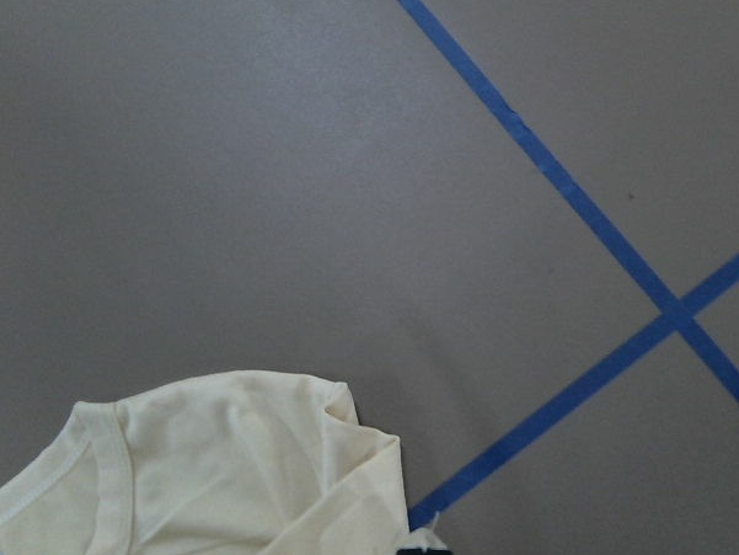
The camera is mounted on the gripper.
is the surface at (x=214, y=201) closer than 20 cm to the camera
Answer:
no
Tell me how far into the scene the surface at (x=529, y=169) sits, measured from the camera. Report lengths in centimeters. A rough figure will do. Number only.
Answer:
29
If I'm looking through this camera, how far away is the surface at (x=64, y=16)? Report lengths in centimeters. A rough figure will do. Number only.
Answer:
33
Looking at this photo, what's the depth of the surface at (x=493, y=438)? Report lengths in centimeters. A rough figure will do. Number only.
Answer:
27
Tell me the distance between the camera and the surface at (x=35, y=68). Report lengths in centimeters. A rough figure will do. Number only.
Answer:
32
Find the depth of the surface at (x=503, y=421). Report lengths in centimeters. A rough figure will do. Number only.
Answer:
27
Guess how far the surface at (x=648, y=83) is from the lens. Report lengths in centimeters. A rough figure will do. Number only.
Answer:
29
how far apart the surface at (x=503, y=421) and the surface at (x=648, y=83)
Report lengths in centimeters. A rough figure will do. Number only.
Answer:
19
